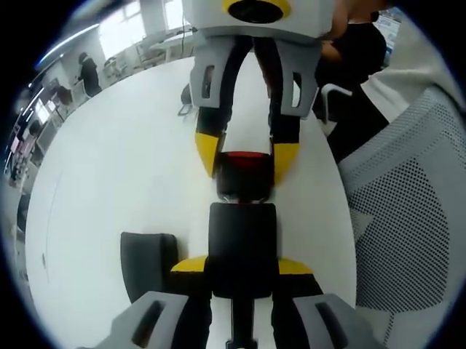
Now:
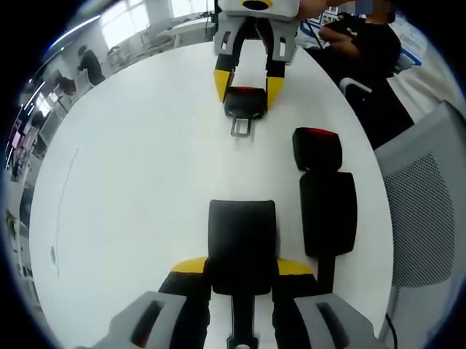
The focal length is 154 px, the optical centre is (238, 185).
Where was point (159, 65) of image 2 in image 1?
[129, 90]
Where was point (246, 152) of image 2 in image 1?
[167, 183]
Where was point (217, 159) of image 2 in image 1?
[144, 191]
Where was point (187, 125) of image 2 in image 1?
[130, 157]
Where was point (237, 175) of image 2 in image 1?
[156, 206]
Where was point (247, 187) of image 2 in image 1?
[162, 217]
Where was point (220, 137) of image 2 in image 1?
[150, 169]
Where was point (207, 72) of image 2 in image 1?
[161, 98]
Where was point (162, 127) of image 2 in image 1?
[113, 159]
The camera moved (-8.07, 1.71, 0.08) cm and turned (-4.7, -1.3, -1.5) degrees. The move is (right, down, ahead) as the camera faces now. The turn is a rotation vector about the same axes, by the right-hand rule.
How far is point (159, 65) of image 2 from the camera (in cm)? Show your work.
Same point in image 1: (129, 90)
Lens distortion: too large to triangulate
Estimated depth ≈ 26.5 cm
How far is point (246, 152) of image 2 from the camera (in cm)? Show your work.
Same point in image 1: (167, 183)
Lens distortion: too large to triangulate
Estimated depth ≈ 15.4 cm
